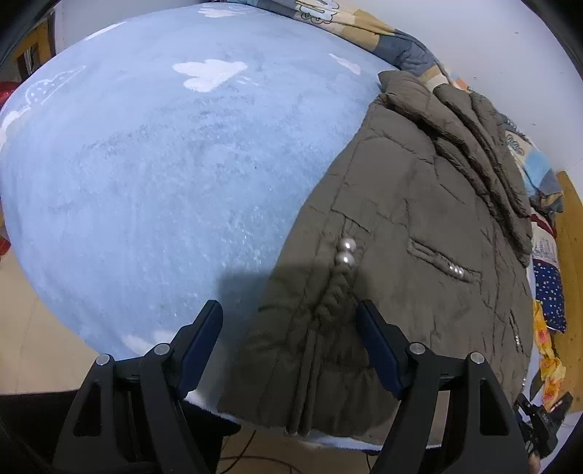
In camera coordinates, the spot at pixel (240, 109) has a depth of 18.6 centimetres.
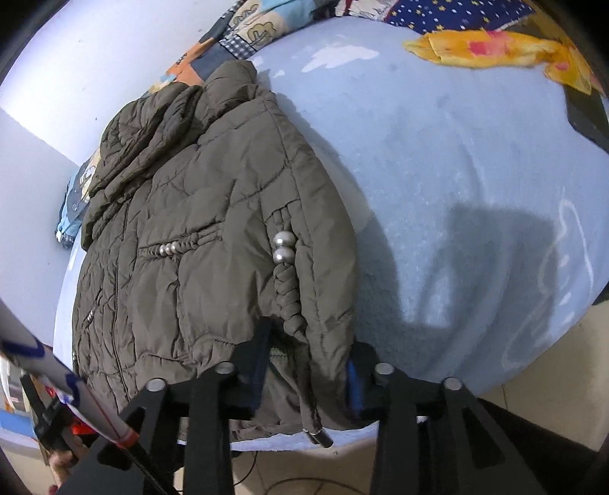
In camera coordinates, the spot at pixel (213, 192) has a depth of 17.6 centimetres.
